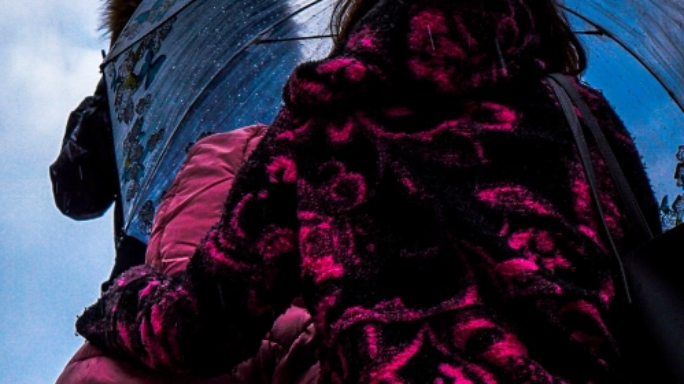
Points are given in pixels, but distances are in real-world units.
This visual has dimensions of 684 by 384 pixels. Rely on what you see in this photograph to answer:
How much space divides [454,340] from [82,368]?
22.8 inches

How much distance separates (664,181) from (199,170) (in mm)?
1545

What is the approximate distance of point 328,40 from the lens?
3522mm

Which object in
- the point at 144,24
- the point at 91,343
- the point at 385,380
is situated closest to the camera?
the point at 385,380

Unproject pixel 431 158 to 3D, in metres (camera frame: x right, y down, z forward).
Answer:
(0.11, -0.04, 1.80)

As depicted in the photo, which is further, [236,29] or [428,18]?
[236,29]

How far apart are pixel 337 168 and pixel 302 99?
0.35ft

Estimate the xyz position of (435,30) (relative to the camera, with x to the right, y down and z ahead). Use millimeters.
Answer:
(118, -205, 1859)

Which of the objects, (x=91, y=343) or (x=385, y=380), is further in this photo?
(x=91, y=343)

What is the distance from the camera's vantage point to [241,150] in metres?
2.21

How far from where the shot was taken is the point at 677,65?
3.40 metres

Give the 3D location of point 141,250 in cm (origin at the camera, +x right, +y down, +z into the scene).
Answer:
(-48, 14, 344)

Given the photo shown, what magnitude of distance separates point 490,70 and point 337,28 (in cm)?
50

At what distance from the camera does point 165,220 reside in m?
2.18

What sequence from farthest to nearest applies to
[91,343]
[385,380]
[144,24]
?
[144,24] > [91,343] > [385,380]

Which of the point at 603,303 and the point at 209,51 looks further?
the point at 209,51

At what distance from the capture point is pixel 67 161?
4.00 metres

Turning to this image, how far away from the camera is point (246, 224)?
5.99ft

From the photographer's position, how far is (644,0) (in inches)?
135

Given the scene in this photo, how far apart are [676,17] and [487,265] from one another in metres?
1.91

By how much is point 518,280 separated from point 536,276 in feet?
0.07

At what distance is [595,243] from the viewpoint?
1782mm

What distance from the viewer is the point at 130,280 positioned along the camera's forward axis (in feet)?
6.52
